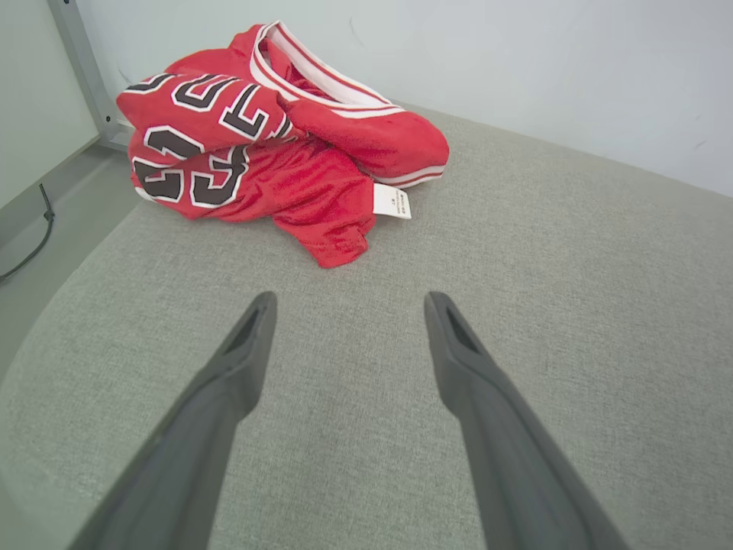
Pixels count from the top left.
Prompt: Can you measure pixel (631, 496) to pixel (392, 525)? Measure in m. Format: JSON
Response: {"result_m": 0.142}

Prompt: Can you measure pixel (366, 263) to pixel (375, 286)? Measure in m. Format: JSON
Response: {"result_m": 0.020}

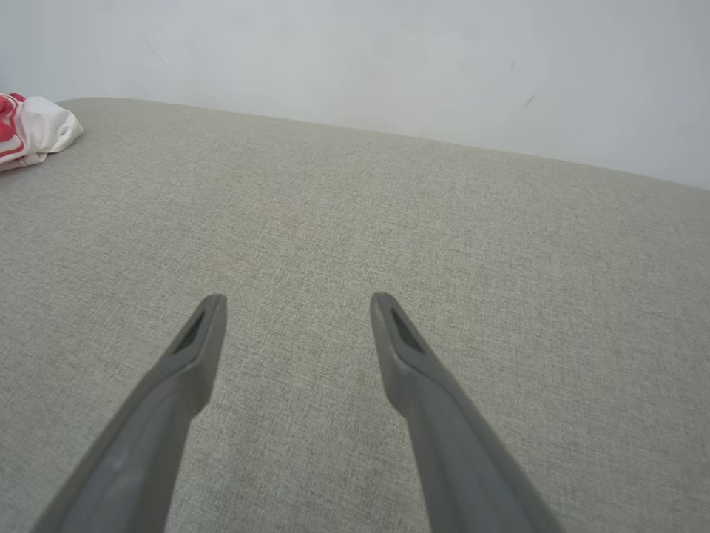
Prompt: Can you measure pixel (339, 341) to pixel (542, 162)? Measure in m. Format: JSON
Response: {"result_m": 0.272}

Prompt: Can you measure pixel (646, 354) to pixel (500, 128)? Measure in m. Format: JSON
Response: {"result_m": 0.376}

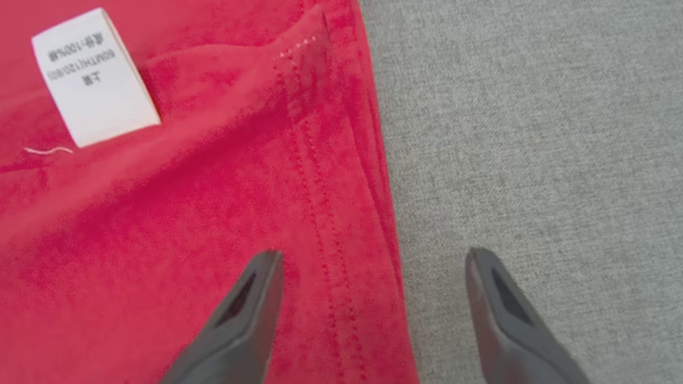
Prompt: Can you measure pixel (366, 185) to pixel (368, 17)? Measure in m. Format: JSON
Response: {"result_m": 0.070}

Prompt: Can you measure pixel (151, 152) to pixel (58, 191)? Measure in m. Format: JSON
Response: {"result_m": 0.030}

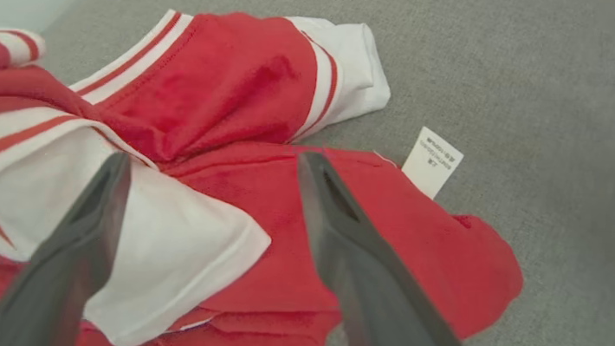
Prompt: Can you measure pixel (409, 289) to pixel (502, 268)? Measure in m. Format: JSON
Response: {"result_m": 0.168}

Prompt: Can you measure pixel (66, 48) to pixel (204, 49)? Measure in m. Format: JSON
Response: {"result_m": 0.198}

